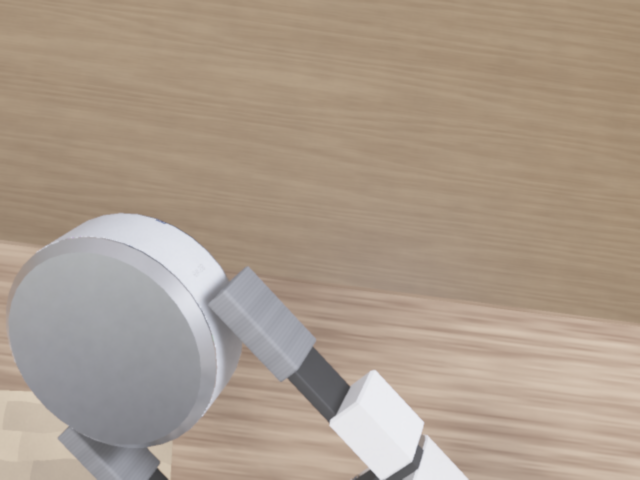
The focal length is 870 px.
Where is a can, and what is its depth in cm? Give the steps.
Pixel: (122, 330)
Edge pixels: (37, 252), (212, 402)
Apparent size = sqrt((212 - 37)**2 + (402 - 252)**2) = 230 px
Actual size ~ 8.2 cm
Distance from the camera = focal length * actual size / apparent size = 870 * 8.2 / 230 = 31.0 cm
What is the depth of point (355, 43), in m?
1.426
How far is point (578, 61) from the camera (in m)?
1.440
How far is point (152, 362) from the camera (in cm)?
30.8
